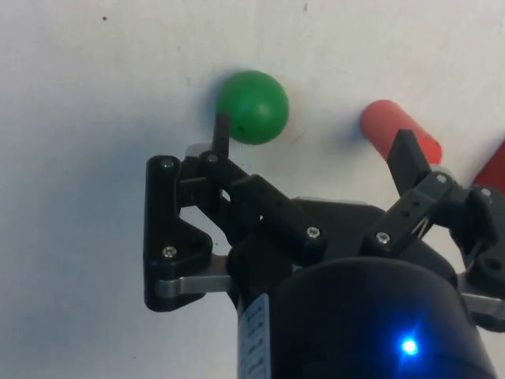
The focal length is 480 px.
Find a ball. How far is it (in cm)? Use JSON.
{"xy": [253, 106], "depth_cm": 26.8}
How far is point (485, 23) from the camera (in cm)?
29.7
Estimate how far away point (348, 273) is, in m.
0.118
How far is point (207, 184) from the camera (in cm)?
17.7
